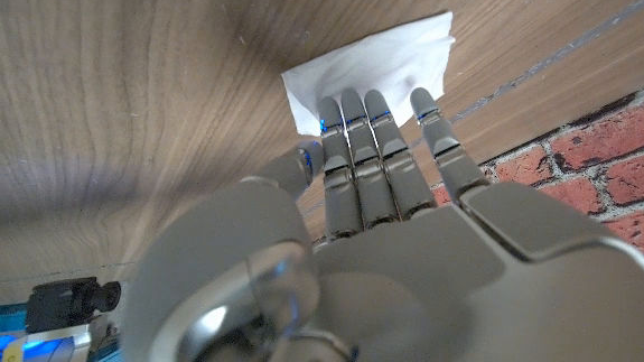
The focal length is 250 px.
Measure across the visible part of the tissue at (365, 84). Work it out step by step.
Real span ≈ 11.3 cm
Edge pixels: (290, 107), (447, 61)
Span in pixels = √((447 - 290)² + (107 - 61)²) = 164 px
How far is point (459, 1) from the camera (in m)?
0.147
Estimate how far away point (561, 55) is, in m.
0.228
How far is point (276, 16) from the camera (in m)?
0.126
